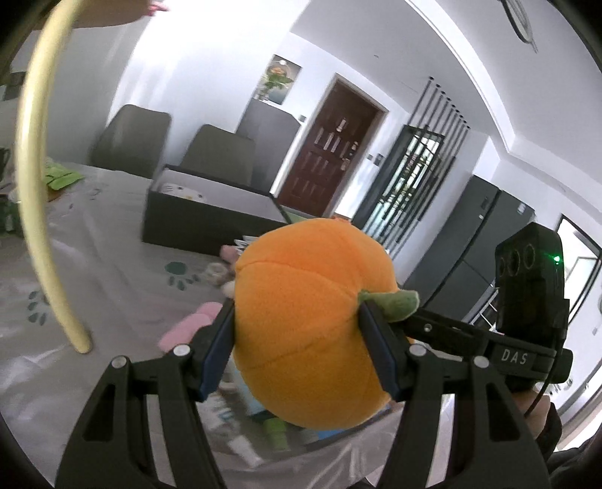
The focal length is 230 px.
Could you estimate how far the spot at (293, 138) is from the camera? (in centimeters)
The depth is 141.5 cm.
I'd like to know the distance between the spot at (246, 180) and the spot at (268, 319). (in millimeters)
Somewhere around 1339 mm.
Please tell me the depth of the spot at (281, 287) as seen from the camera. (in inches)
Approximately 4.1 in.
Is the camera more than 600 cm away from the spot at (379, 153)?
No
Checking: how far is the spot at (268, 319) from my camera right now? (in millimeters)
Close to 99 mm.
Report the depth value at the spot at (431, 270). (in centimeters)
Estimated at 231.8 cm.
